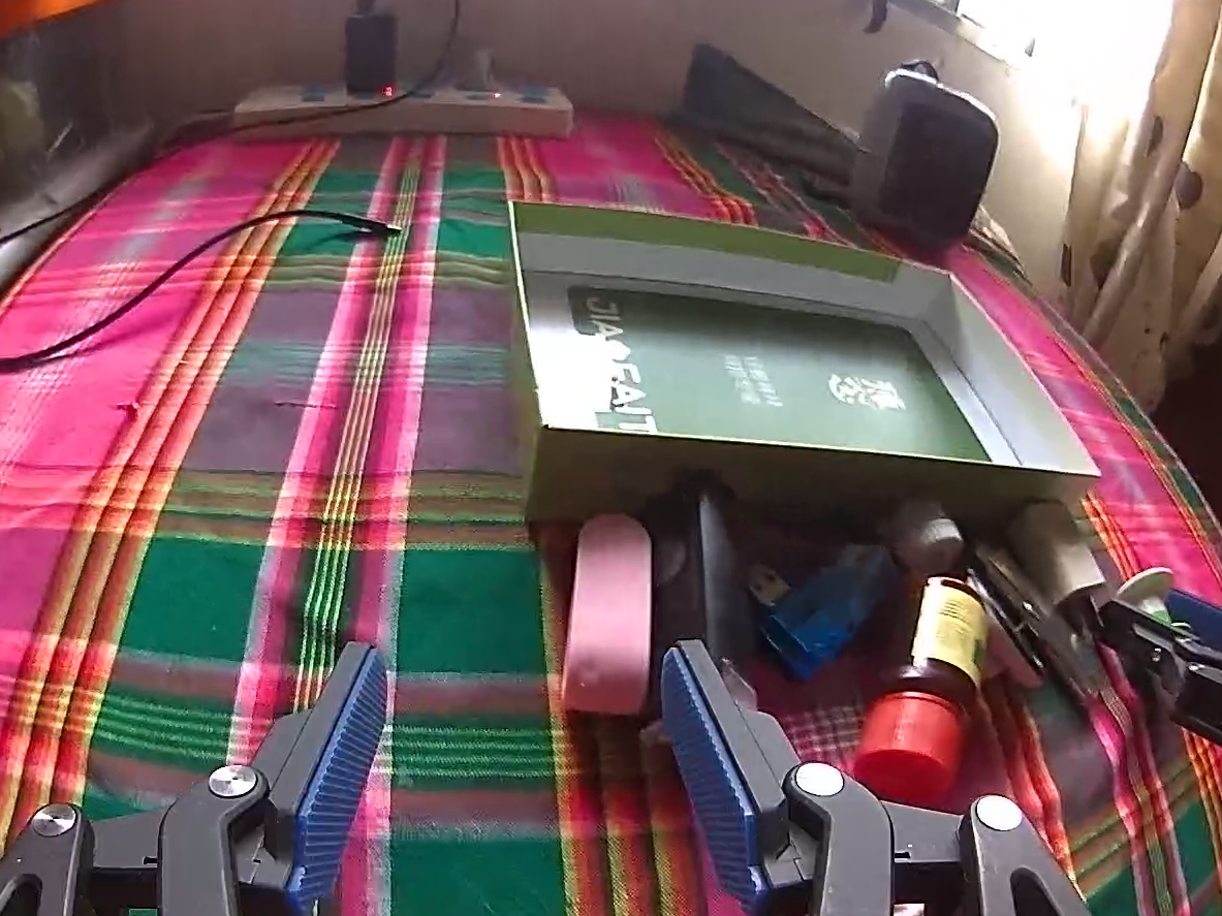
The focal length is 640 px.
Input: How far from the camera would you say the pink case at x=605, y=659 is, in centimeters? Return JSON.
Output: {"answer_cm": 13.3}
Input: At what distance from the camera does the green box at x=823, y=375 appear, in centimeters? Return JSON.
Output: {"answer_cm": 24.9}
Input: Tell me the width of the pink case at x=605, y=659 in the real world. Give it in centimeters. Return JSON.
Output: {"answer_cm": 1.9}
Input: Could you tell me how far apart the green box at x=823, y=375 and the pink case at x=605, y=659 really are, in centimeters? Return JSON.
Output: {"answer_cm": 18.2}
